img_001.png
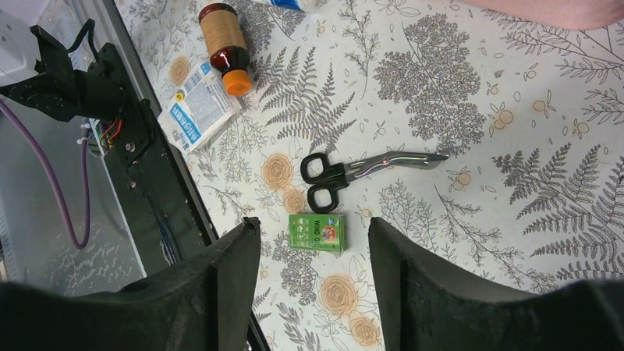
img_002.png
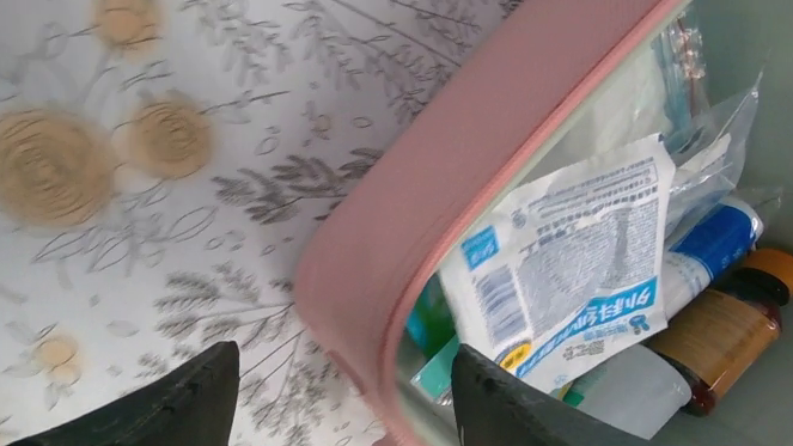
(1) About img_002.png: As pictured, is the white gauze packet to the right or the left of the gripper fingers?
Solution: Right
